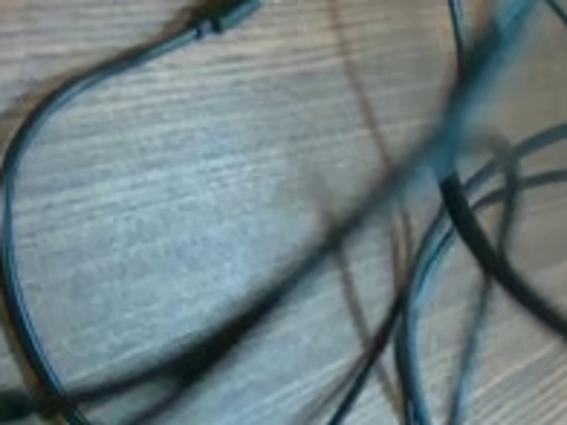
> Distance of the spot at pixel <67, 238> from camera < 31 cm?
yes
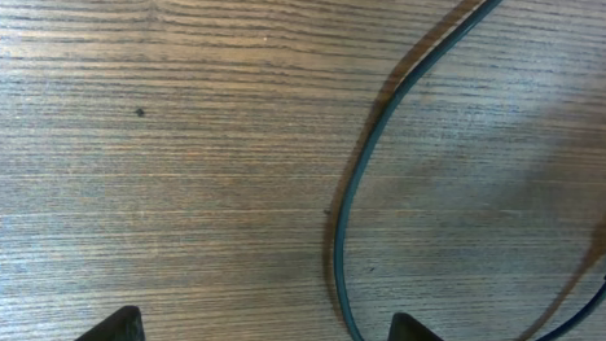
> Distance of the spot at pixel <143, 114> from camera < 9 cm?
no
